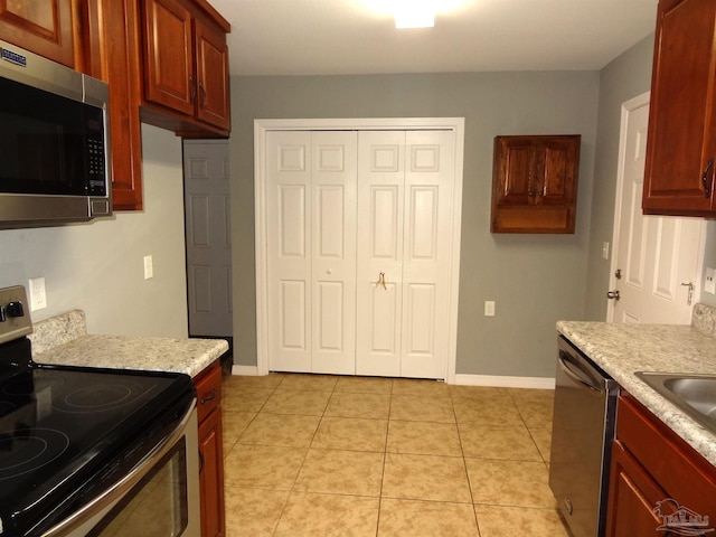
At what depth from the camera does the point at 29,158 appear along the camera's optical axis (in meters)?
1.23

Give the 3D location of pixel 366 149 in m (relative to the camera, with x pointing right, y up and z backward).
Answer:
(0.06, 0.92, -3.69)

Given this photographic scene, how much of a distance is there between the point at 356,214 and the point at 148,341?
7.20 feet

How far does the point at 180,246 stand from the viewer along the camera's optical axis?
106 inches

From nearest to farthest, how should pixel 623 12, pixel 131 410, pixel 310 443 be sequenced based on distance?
pixel 131 410 < pixel 623 12 < pixel 310 443

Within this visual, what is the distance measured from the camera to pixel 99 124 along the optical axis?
1.44 meters

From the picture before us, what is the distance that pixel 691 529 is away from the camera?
1.16 metres

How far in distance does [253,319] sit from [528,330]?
2.22m

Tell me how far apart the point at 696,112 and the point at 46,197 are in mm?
2059

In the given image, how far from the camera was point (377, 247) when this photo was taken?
3793 millimetres

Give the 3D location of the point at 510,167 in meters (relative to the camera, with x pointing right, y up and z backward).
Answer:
(1.07, 0.71, -3.35)

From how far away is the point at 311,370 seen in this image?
4.00 meters

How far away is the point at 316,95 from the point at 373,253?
129 centimetres

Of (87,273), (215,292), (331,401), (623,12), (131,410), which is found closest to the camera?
(131,410)

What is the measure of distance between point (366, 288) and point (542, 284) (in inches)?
53.8

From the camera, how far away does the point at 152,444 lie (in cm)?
125

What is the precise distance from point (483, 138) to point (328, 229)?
1374 millimetres

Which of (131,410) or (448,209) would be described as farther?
(448,209)

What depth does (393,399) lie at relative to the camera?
3543 millimetres

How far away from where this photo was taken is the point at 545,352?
3760 mm

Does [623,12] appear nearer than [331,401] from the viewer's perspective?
Yes

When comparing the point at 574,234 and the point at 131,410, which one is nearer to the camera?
the point at 131,410

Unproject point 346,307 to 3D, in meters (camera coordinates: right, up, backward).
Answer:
(-0.10, -0.32, -3.91)
